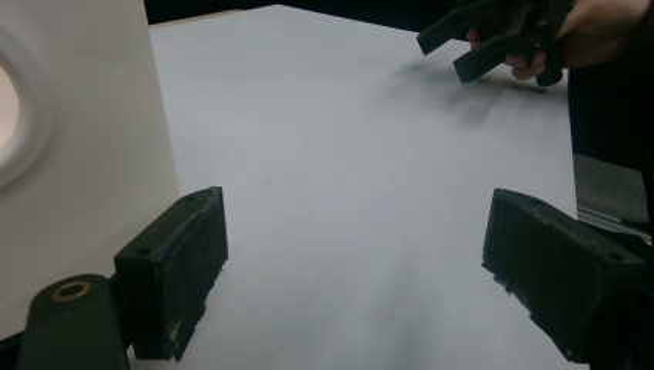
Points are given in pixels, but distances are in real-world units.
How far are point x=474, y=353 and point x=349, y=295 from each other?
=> roughly 5.5 cm
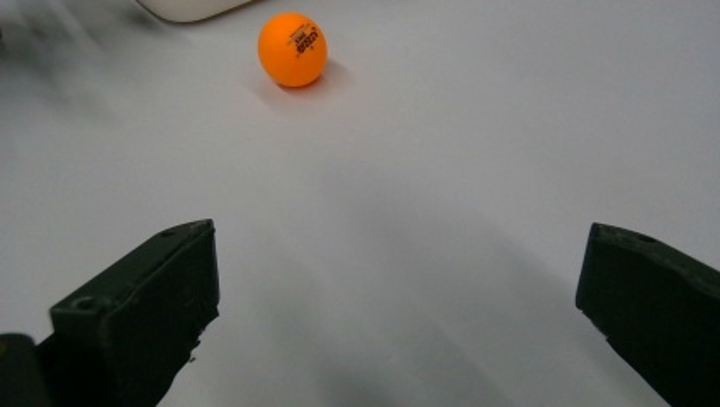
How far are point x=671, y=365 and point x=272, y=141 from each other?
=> roughly 17.9 cm
